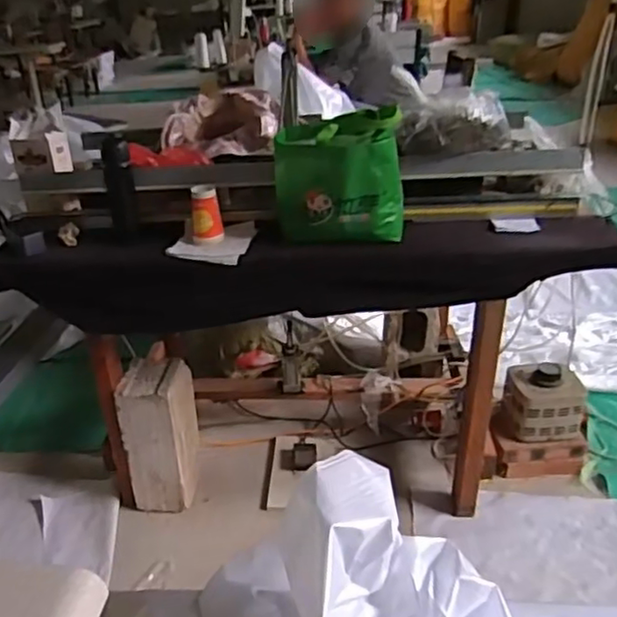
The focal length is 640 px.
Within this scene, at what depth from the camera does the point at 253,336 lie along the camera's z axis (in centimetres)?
219.6

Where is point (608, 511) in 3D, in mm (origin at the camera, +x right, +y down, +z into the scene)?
(779, 538, 1722)

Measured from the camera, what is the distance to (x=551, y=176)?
1477 mm

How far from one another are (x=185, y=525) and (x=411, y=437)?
0.762 m

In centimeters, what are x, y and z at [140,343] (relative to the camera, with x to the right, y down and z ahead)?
(-64.1, 13.5, 235.7)

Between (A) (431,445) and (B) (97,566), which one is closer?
(B) (97,566)

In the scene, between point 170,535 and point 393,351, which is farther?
point 393,351

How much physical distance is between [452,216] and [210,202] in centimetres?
52.3

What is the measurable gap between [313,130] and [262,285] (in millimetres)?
325

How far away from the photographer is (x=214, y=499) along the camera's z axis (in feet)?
5.825

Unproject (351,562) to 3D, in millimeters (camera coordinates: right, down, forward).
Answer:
(47, 280, 682)

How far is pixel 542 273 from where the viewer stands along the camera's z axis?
4.433 feet

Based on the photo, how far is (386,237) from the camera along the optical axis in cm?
134.9

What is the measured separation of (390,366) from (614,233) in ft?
2.790

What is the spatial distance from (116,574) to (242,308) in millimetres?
754

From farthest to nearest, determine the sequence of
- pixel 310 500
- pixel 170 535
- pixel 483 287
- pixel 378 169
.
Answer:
pixel 170 535 → pixel 483 287 → pixel 378 169 → pixel 310 500

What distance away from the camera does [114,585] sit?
1.462 m

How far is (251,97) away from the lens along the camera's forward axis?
1796 millimetres

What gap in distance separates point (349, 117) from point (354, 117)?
1.5 cm

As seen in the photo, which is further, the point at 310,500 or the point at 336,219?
the point at 336,219

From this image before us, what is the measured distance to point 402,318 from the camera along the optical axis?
6.697ft

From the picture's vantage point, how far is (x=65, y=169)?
1521mm

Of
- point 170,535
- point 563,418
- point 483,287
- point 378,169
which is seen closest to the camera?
point 378,169
